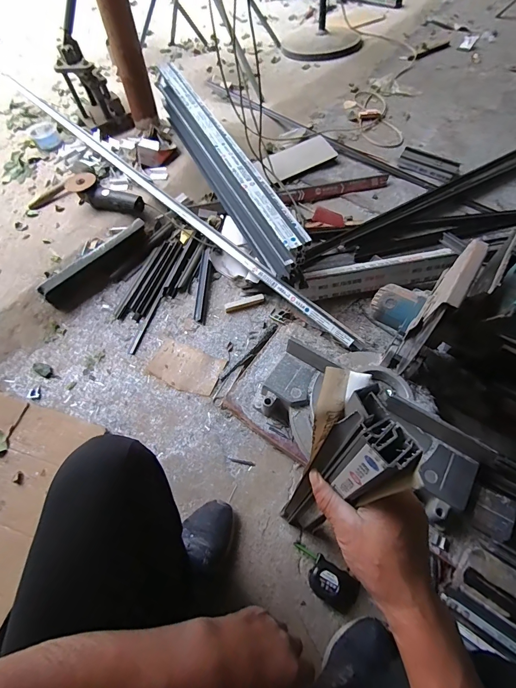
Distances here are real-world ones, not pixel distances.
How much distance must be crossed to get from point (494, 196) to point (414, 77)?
3.070 feet

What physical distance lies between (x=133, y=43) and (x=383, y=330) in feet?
4.58

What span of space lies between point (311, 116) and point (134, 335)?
4.324 feet

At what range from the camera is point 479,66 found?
1.77m

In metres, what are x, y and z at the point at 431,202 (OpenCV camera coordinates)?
(0.617, -0.505, 1.192)

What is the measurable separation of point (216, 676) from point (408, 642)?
185 millimetres

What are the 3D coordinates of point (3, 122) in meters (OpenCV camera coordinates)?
(-1.248, -1.085, 1.640)

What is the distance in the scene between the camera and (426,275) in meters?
1.02

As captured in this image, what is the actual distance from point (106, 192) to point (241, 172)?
20.08 inches

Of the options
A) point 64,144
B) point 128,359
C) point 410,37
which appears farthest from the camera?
point 410,37

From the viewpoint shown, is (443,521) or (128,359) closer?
(443,521)

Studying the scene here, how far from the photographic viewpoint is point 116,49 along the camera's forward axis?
4.055ft

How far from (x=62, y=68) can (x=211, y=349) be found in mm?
1321

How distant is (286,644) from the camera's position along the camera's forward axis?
0.38 m

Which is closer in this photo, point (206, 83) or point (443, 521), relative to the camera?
point (443, 521)

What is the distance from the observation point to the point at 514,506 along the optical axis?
0.68 meters

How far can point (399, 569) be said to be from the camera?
11.35 inches

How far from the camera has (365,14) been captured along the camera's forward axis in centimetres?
202.3

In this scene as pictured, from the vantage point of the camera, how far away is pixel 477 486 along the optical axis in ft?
2.27

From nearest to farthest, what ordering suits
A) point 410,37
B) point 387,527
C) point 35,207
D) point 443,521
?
1. point 387,527
2. point 443,521
3. point 35,207
4. point 410,37

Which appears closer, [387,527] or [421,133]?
[387,527]

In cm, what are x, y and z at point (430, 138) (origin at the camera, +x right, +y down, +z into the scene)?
(76.6, -91.4, 148.7)

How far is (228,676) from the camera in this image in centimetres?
32.3
